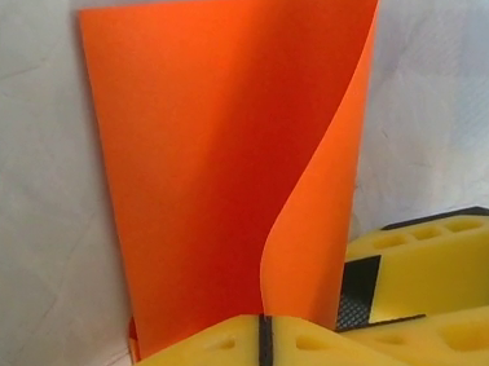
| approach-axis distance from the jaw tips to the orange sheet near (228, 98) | 3 cm |
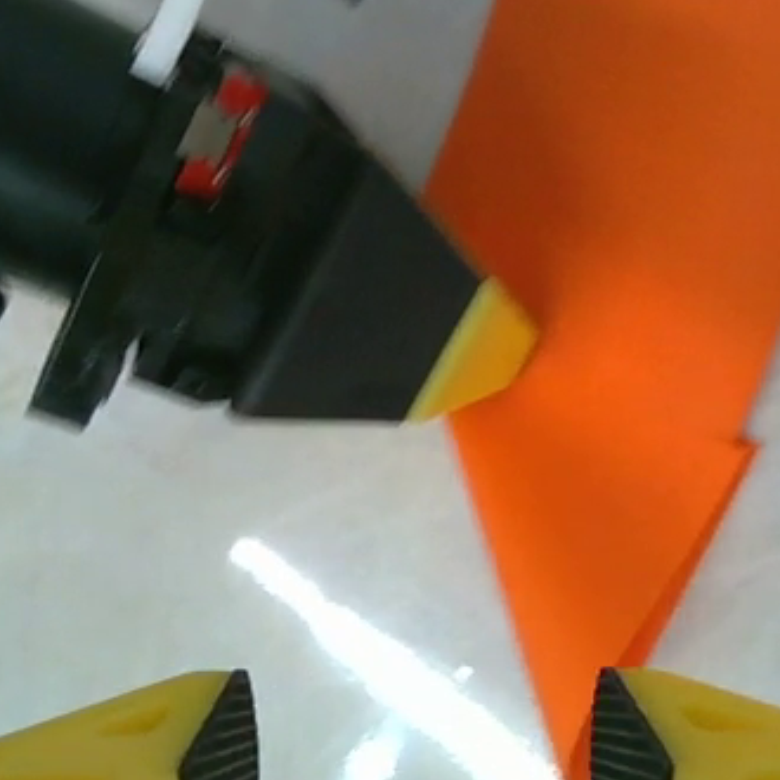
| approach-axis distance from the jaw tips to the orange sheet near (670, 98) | 15 cm |
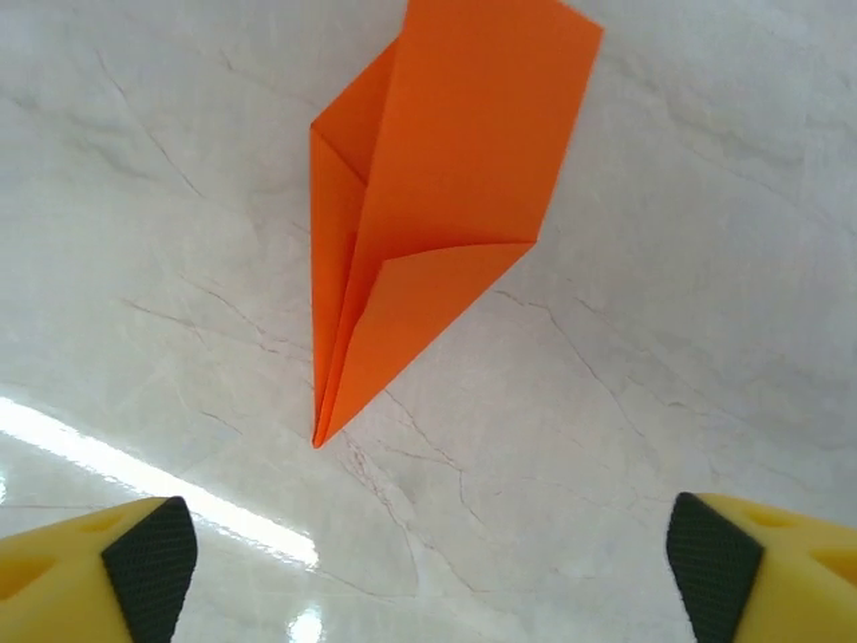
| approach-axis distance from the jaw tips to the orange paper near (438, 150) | 16 cm |
